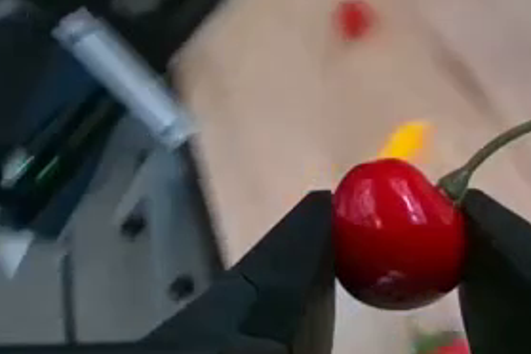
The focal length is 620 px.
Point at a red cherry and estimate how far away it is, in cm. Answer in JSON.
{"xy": [400, 225], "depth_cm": 9.1}
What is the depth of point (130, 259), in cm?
203.0
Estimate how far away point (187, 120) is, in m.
0.568
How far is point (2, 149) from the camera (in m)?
0.681
